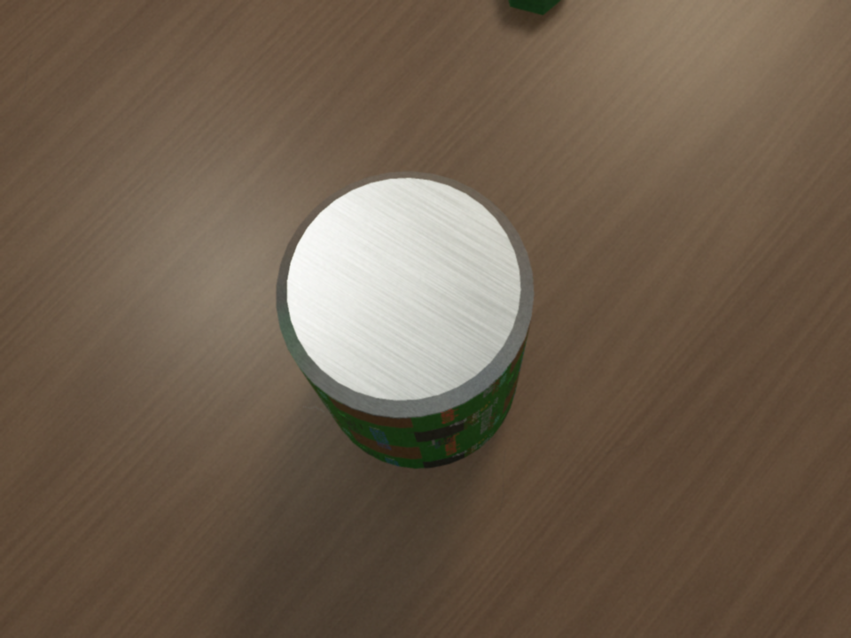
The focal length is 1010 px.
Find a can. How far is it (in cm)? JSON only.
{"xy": [409, 315], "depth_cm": 28.1}
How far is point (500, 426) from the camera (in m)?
0.382
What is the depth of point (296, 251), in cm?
28.8
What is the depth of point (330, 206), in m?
0.292
